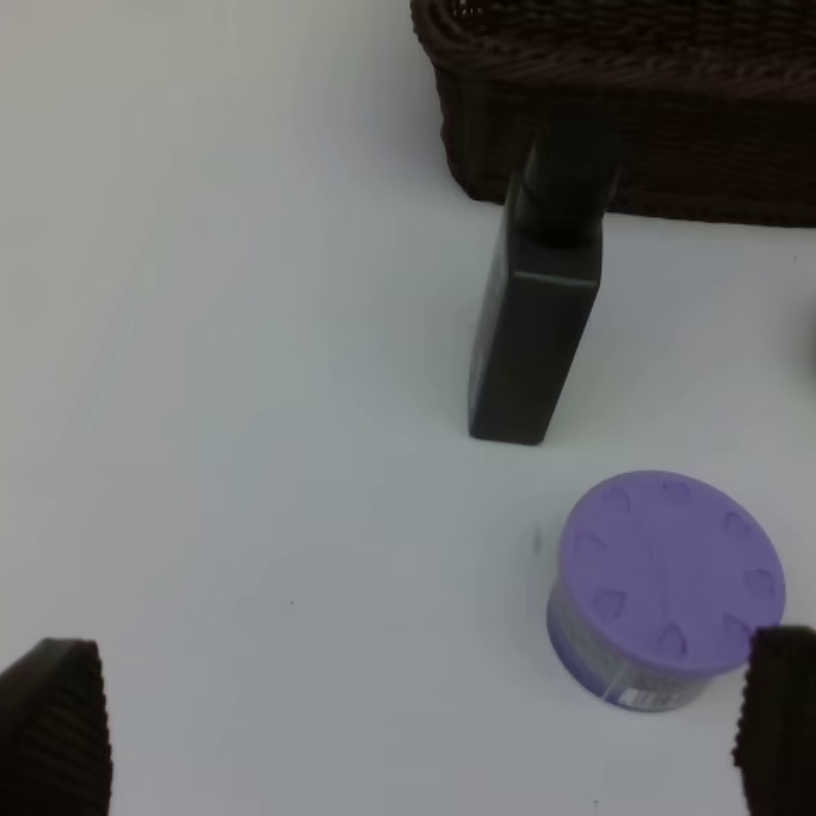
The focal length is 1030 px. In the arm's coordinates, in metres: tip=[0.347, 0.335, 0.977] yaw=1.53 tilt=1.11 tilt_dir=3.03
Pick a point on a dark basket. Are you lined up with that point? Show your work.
Dark basket: at (658, 138)
Spot straight below the gripper: below the picture
Gap right in the picture: about 0.142 m
Gap up in the picture: about 0.343 m
Picture right, in the arm's axes = (cos(yaw), sin(yaw)) = (cos(1.53), sin(1.53)) = (0.041, 0.999)
Picture up, in the arm's axes = (-sin(yaw), cos(yaw)) = (-0.999, 0.041)
Move = gap right * picture right + gap up * picture up = 0.142 * (0.041, 0.999) + 0.343 * (-0.999, 0.041) = (-0.337, 0.156) m
New position = tip + move = (0.347, 0.335) + (-0.337, 0.156) = (0.010, 0.491) m
Length of the move = sqrt((-0.337)^2 + 0.156^2) = 0.371 m
Lined up (within 0.02 m)? 0.371 >= 0.02, so no
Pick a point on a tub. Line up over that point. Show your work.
Tub: at (670, 587)
Spot straight below the gripper: below the picture
Gap right in the picture: about 0.115 m
Gap up in the picture: about 0.121 m
Picture right, in the arm's axes = (cos(yaw), sin(yaw)) = (cos(1.53), sin(1.53)) = (0.041, 0.999)
Picture up, in the arm's axes = (-sin(yaw), cos(yaw)) = (-0.999, 0.041)
Move = gap right * picture right + gap up * picture up = 0.115 * (0.041, 0.999) + 0.121 * (-0.999, 0.041) = (-0.116, 0.120) m
New position = tip + move = (0.347, 0.335) + (-0.116, 0.120) = (0.231, 0.455) m
Length of the move = sqrt((-0.116)^2 + 0.120^2) = 0.167 m
Lined up before moving (within 0.02 m)? 0.167 >= 0.02, so no
